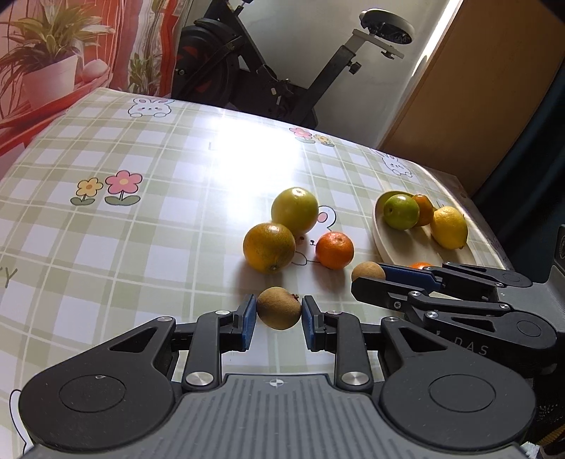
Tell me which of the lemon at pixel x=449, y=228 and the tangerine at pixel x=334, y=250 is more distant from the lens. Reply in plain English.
It would be the lemon.
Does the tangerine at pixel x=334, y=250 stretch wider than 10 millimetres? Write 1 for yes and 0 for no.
1
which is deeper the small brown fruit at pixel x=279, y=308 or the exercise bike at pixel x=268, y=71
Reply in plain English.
The more distant is the exercise bike.
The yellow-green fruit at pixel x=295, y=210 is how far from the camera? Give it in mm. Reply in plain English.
234 millimetres, roughly.
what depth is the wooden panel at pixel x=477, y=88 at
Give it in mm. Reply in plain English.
Estimated at 419 millimetres.
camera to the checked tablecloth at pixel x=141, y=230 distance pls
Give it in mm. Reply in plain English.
Maybe 210 millimetres.
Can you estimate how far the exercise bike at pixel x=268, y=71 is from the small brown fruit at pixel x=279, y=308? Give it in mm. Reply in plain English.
It comes to 843 millimetres.
